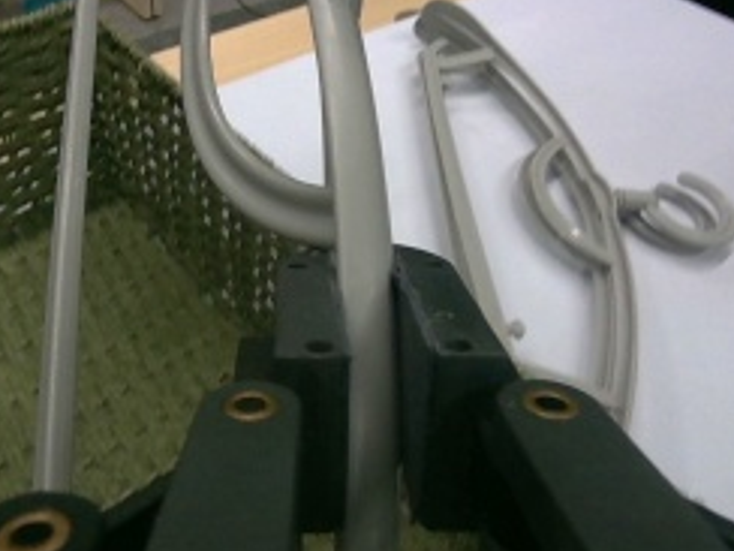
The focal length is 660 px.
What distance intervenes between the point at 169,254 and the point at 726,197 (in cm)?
38.3

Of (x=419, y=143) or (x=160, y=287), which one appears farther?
(x=419, y=143)

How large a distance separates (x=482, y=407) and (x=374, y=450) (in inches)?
0.78

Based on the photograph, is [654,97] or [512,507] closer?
[512,507]

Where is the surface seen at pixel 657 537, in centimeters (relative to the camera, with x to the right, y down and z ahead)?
(2.3, 2.1, 5.5)

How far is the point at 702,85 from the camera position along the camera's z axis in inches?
22.96

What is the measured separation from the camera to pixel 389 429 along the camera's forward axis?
93mm

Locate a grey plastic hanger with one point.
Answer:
(344,152)

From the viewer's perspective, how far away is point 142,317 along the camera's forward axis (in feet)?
1.087

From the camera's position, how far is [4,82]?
0.306 meters

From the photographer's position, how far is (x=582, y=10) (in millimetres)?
652

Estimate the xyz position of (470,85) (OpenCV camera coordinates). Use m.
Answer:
(0.082, -0.152, 0.530)

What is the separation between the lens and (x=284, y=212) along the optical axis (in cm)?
12.8

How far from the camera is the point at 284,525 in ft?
0.179

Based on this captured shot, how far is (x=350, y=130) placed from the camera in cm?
11.6

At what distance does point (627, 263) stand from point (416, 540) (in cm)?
22.2

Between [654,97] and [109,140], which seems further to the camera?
[654,97]
